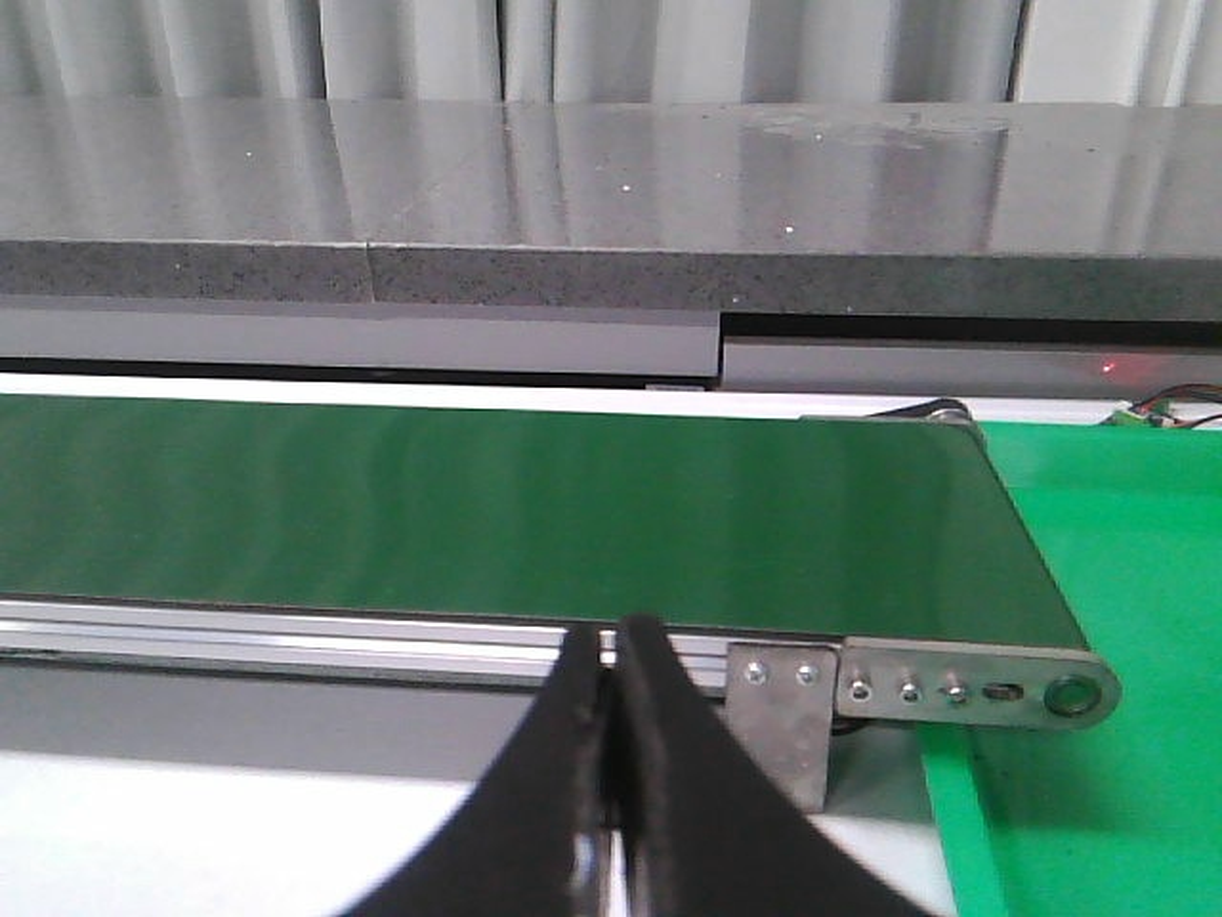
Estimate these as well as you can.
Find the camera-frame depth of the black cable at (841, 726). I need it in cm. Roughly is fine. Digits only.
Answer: 30
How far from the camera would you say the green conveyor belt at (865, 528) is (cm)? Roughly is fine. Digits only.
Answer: 34
